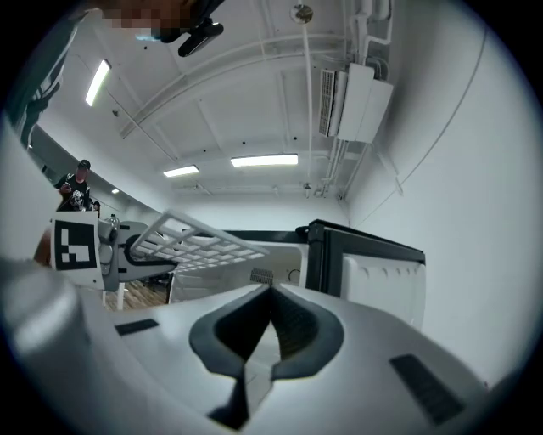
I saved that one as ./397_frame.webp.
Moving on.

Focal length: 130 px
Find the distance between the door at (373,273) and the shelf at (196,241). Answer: 0.25 metres.
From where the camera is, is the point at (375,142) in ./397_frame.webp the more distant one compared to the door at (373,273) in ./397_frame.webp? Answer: Yes.
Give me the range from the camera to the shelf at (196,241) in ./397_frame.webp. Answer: 0.12 metres.
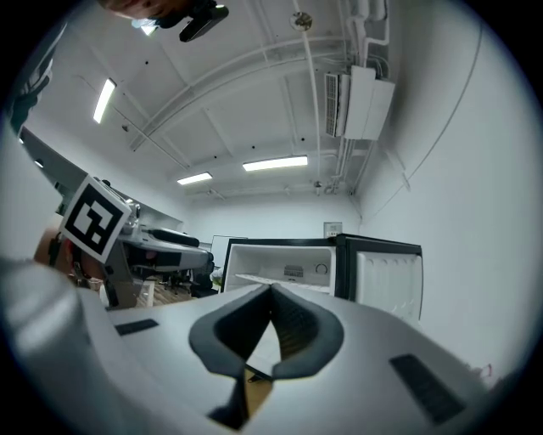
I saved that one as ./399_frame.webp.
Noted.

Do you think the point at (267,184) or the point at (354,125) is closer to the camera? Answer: The point at (354,125).
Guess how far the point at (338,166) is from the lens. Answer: 2.44 metres.
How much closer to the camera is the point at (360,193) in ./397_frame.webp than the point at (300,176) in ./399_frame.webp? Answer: 0.87 metres.
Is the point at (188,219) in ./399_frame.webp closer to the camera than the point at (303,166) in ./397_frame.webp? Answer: No.
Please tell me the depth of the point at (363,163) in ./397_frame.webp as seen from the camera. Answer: 2.10 metres.
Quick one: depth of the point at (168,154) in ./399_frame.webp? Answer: 2.53 metres.
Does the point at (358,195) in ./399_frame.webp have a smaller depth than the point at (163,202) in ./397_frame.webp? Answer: Yes.
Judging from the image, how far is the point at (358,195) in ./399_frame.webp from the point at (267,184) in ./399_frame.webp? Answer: 2.44 metres.
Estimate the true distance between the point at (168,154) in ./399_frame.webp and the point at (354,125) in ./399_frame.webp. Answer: 3.95 metres.
